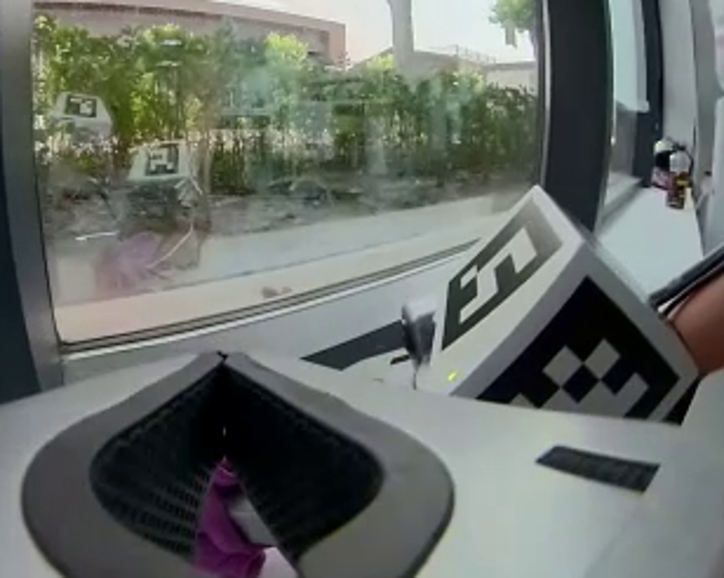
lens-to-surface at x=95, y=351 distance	0.233 meters
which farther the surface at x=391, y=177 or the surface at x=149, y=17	the surface at x=391, y=177
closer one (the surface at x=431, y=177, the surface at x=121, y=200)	the surface at x=121, y=200
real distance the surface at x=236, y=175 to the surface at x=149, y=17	0.158 meters
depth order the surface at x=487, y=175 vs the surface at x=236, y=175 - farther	the surface at x=487, y=175
